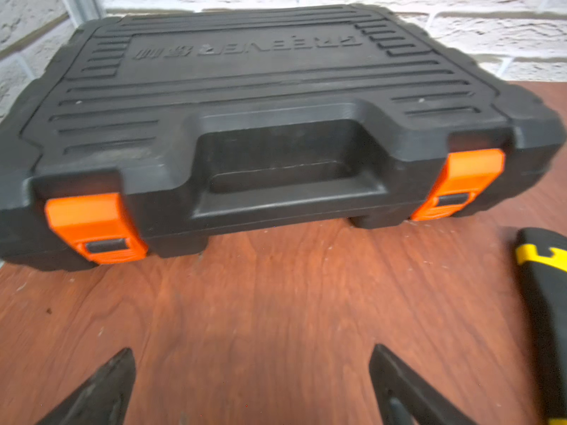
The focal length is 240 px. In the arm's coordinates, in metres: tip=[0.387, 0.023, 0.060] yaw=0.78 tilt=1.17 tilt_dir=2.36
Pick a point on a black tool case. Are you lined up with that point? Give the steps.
Black tool case: at (251, 110)
Spot straight below the gripper: (257, 377)
Error right in the picture ~ -0.001 m
Error up in the picture ~ 0.125 m
Picture right, in the arm's axes = (cos(yaw), sin(yaw)) = (cos(0.78), sin(0.78)) = (0.711, 0.703)
Picture up, in the arm's axes = (-sin(yaw), cos(yaw)) = (-0.703, 0.711)
Move = error right * picture right + error up * picture up = -0.001 * (0.711, 0.703) + 0.125 * (-0.703, 0.711) = (-0.089, 0.088) m
New position = tip + move = (0.387, 0.023) + (-0.089, 0.088) = (0.298, 0.111) m
Length of the move = sqrt((-0.089)**2 + 0.088**2) = 0.125 m
Lined up (within 0.02 m)? 0.125 >= 0.02, so no
